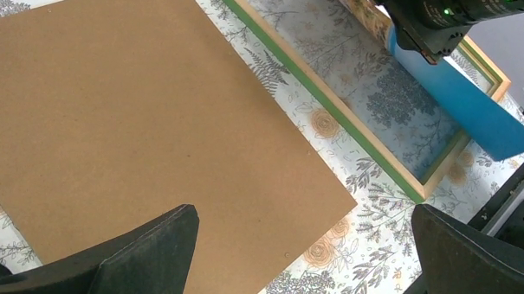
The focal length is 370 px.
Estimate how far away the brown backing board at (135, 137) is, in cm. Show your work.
Real span ≈ 30.8 cm
Edges: (20, 230), (239, 56)
Apparent span = √((239 − 20)² + (230 − 56)²) = 280 px
Distance = focal length × real span / apparent span = 370 × 30.8 / 280 = 40.7 cm
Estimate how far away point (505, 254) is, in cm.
9.0
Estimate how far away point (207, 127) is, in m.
0.445
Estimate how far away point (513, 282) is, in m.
0.077
